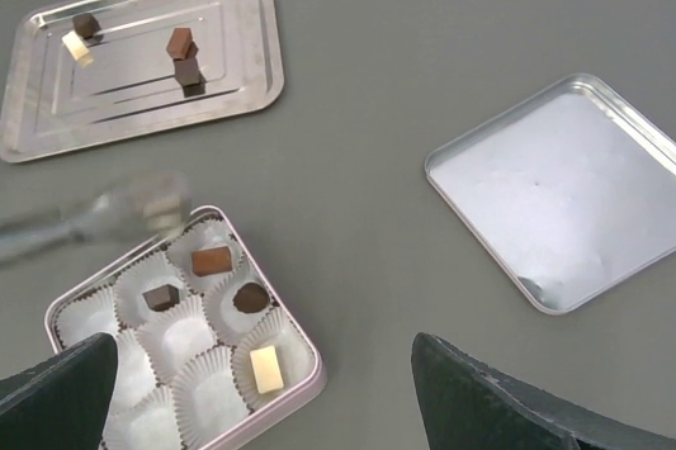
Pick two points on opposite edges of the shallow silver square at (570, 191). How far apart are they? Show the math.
Actual size ≈ 18.4 cm
Edge pixels: (482, 243), (666, 136)
Apparent size = √((666 - 482)² + (243 - 136)²) = 213 px
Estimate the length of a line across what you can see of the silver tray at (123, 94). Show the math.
Actual size ≈ 35.0 cm
Edge pixels: (5, 87), (277, 28)
Apparent size = √((277 - 5)² + (87 - 28)²) = 278 px
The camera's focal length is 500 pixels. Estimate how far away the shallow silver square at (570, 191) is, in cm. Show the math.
Distance = focal length × actual size / apparent size = 500 × 18.4 / 213 = 43.2 cm
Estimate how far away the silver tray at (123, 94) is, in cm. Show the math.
Distance = focal length × actual size / apparent size = 500 × 35.0 / 278 = 62.9 cm
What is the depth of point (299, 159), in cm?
50.3
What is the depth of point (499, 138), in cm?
46.8
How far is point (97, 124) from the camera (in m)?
0.577
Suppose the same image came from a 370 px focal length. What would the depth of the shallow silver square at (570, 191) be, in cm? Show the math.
Distance = focal length × actual size / apparent size = 370 × 18.4 / 213 = 32.0 cm
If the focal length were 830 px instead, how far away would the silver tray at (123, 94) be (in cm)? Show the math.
Distance = focal length × actual size / apparent size = 830 × 35.0 / 278 = 104.5 cm
